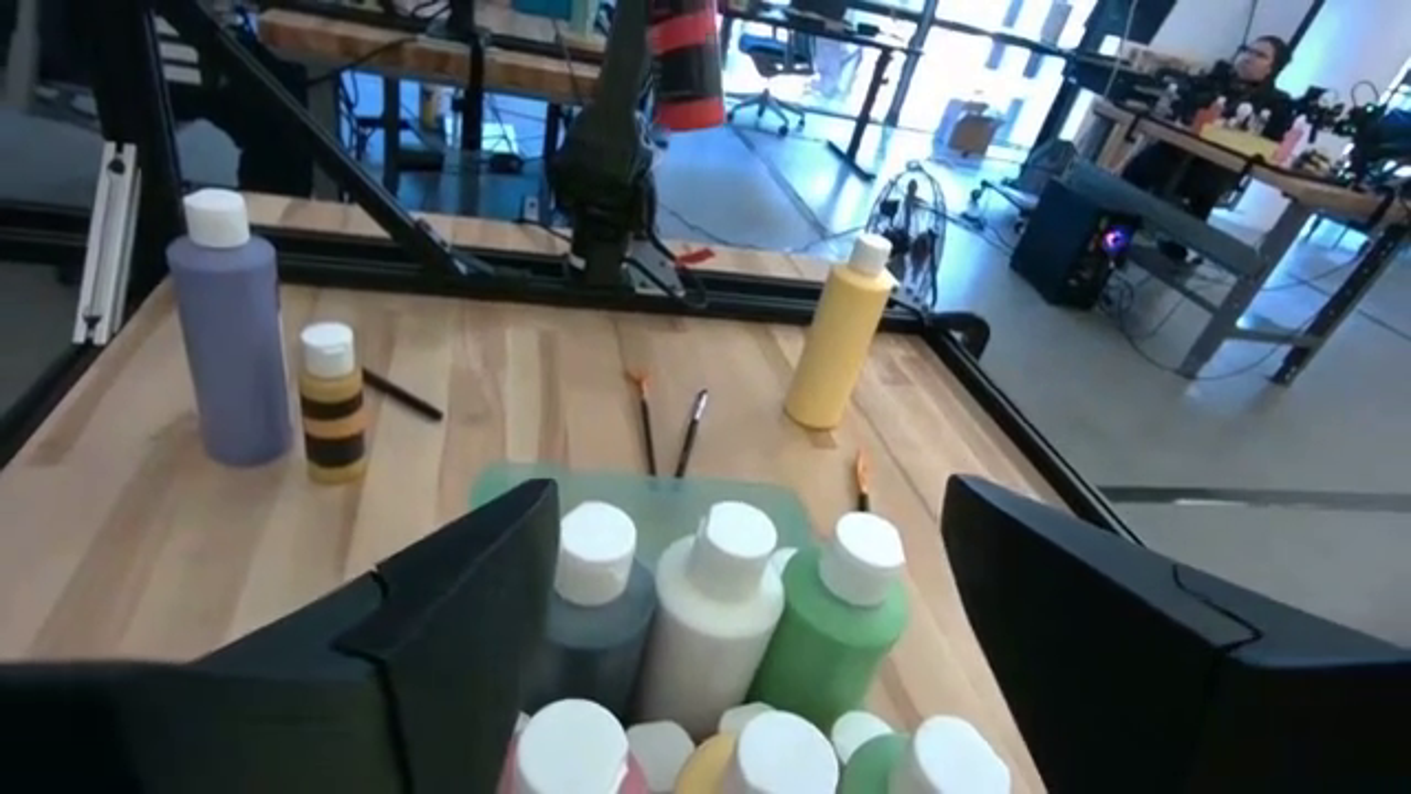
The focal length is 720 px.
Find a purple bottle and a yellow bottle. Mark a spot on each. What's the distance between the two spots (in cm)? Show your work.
Purple bottle: pixel (217, 256), depth ≈ 37.0 cm
Yellow bottle: pixel (860, 285), depth ≈ 53.7 cm
Gap in the image plane ≈ 37.0 cm
Depth gap = 53.7 - 37.0 = 16.7 cm
Total distance = √(gap in the image plane² + depth gap²) = √(37.0² + 16.7²) = 40.6 cm
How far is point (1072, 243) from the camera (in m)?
3.280
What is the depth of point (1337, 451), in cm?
273.1
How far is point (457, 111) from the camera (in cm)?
282.4
